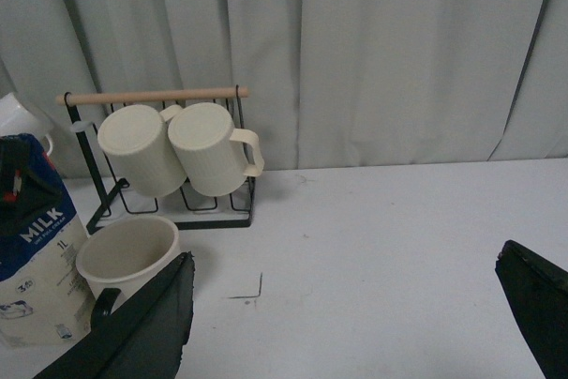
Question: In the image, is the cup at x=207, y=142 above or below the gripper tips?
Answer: Above.

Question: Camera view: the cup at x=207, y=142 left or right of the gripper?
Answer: left

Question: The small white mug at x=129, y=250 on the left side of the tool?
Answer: Yep.

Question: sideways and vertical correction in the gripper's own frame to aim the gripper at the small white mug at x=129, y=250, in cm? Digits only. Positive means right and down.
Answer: (-19.6, 21.1)

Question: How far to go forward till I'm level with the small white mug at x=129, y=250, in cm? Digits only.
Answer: 23.2

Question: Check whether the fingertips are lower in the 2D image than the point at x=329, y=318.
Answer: Nope.

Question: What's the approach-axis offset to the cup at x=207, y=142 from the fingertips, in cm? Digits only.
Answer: 29.8

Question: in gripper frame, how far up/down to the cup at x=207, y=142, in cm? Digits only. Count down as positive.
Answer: 11.0

